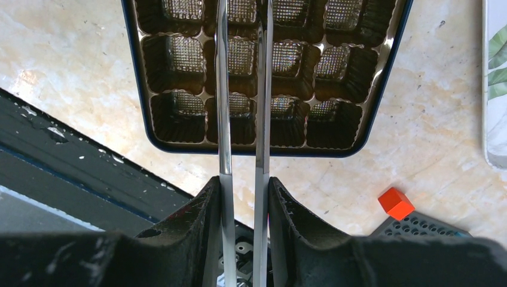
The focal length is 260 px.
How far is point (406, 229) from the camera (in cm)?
34.5
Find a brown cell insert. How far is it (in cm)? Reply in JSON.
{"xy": [332, 137], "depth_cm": 22.8}
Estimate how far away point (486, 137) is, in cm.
27.1
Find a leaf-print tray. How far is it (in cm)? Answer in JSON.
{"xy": [491, 84], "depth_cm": 24.7}
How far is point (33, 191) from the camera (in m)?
0.306
